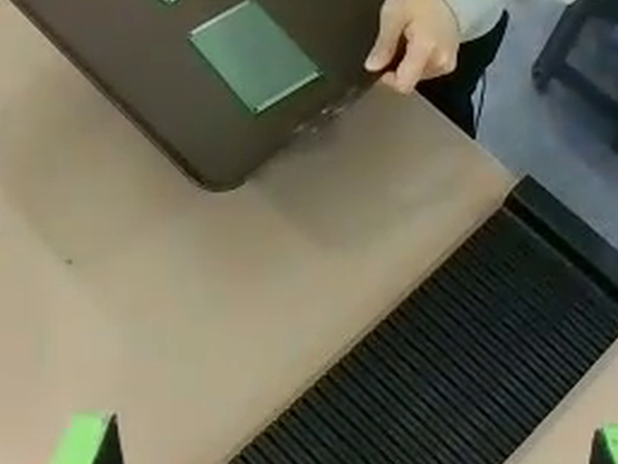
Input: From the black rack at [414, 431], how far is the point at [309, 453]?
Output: approximately 100mm
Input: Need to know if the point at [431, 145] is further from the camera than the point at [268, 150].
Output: yes
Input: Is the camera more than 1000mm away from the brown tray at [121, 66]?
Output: no
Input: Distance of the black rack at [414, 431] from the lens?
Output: approximately 782mm
